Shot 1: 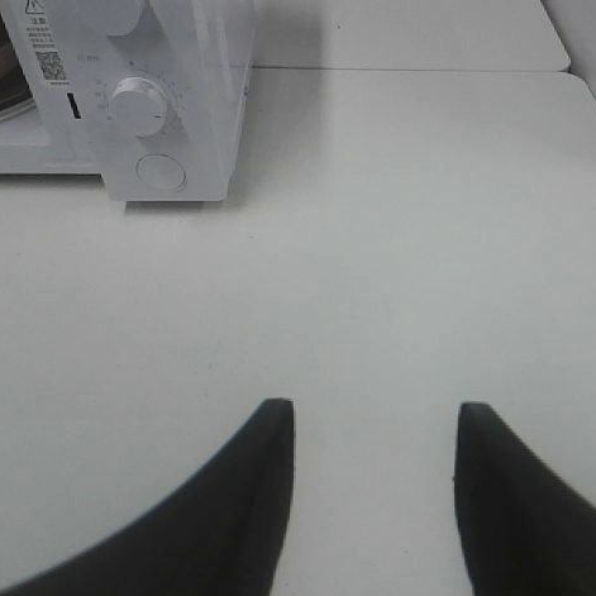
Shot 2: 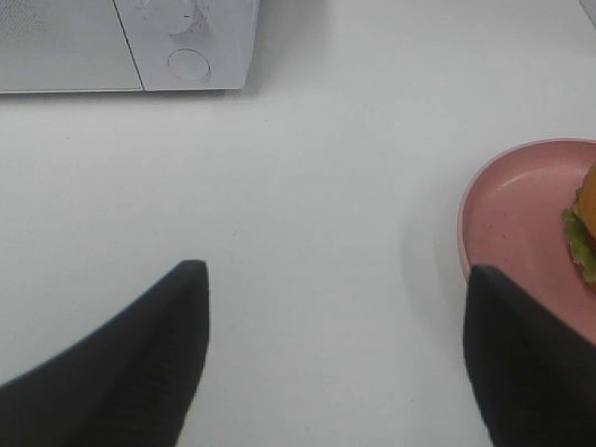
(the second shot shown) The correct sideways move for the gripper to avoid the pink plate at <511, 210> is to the left.
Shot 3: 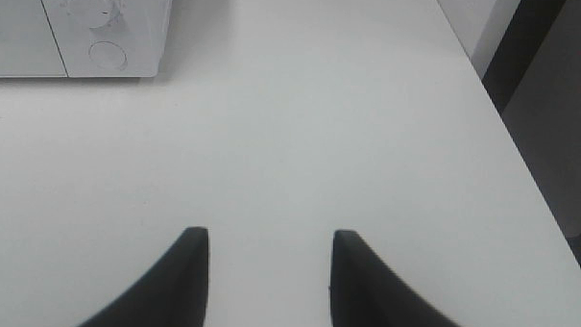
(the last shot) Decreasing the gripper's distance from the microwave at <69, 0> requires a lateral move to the left.
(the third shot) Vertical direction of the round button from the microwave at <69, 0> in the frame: down
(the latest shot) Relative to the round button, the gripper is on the right.
